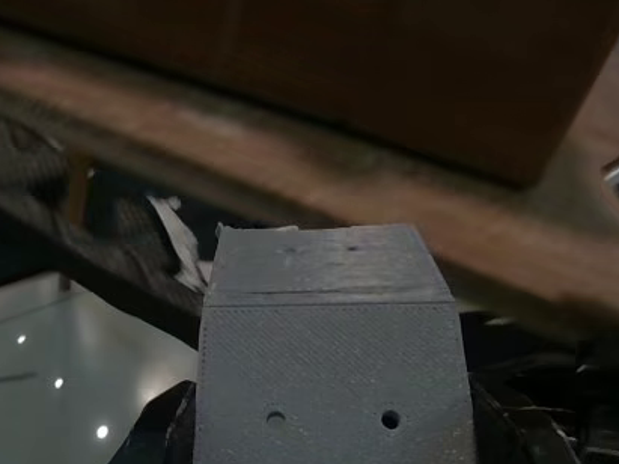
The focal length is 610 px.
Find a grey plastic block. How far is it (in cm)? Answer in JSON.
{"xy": [338, 451], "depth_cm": 9.6}
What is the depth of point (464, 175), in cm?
31.3
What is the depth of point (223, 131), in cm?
30.6
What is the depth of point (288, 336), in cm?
10.3
